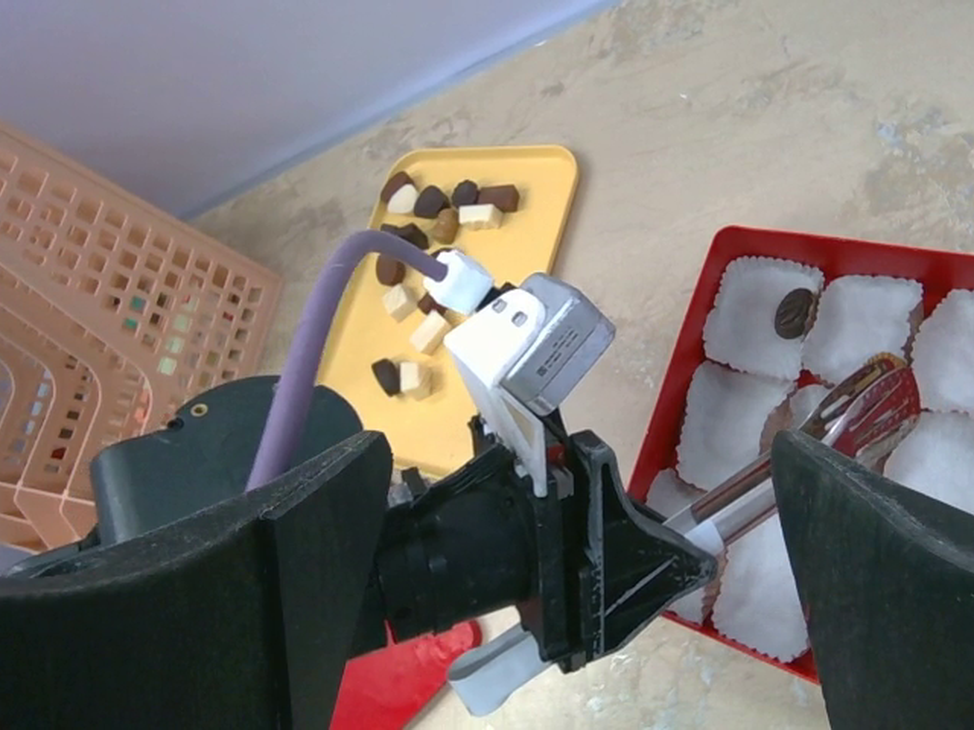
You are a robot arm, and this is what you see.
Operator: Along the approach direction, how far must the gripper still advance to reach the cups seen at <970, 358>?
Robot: 17.2 cm
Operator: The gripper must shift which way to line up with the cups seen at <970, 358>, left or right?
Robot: Right
